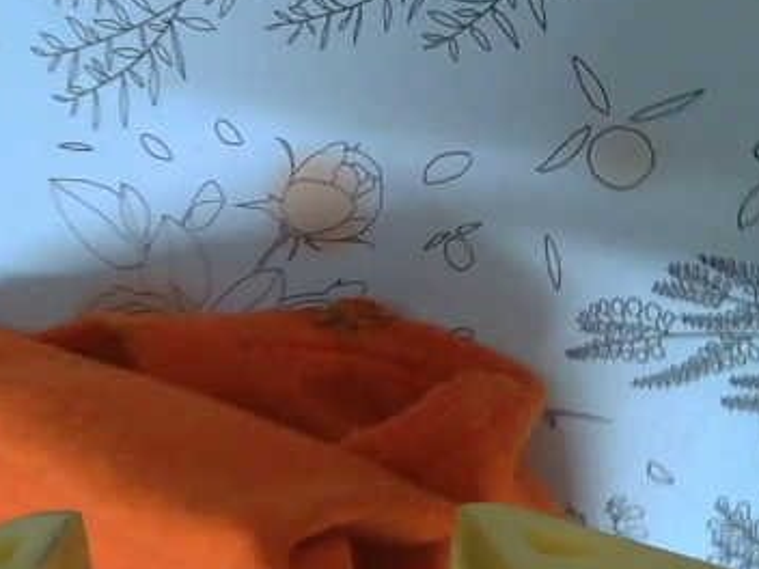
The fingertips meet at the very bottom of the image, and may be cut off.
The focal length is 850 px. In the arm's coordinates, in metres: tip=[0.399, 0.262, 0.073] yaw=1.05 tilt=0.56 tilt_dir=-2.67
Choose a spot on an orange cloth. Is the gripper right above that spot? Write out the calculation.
Orange cloth: at (266, 468)
Where the gripper would land: (378, 434)
Gap right in the picture ≈ -0.015 m
Gap up in the picture ≈ -0.005 m
Picture right, in the arm's axes = (cos(yaw), sin(yaw)) = (cos(1.05), sin(1.05)) = (0.498, 0.867)
Picture up, in the arm's axes = (-sin(yaw), cos(yaw)) = (-0.867, 0.498)
Move = gap right × picture right + gap up × picture up = -0.015 × (0.498, 0.867) + (-0.005) × (-0.867, 0.498) = (-0.003, -0.015) m
Target = tip + move = (0.399, 0.262) + (-0.003, -0.015) = (0.396, 0.247) m
Distance to move = √((-0.003)² + (-0.015)²) = 0.015 m
Lined up (within 0.02 m)? 0.015 < 0.02, so yes
